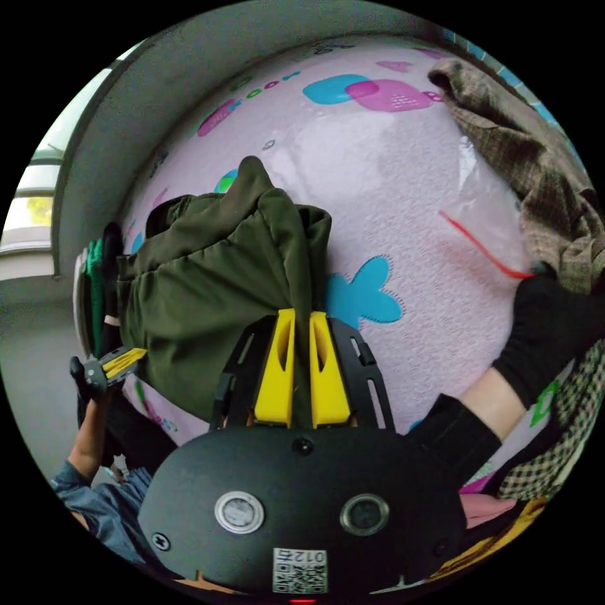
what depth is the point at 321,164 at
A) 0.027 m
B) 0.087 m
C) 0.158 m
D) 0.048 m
C)

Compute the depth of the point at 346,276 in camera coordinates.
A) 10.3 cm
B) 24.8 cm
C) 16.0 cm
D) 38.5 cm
C)

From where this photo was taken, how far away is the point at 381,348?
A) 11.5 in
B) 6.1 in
B)

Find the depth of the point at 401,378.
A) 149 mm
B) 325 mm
A)

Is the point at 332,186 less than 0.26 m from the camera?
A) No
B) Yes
B)

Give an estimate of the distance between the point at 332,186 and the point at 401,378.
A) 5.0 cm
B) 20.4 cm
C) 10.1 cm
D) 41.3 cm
B)

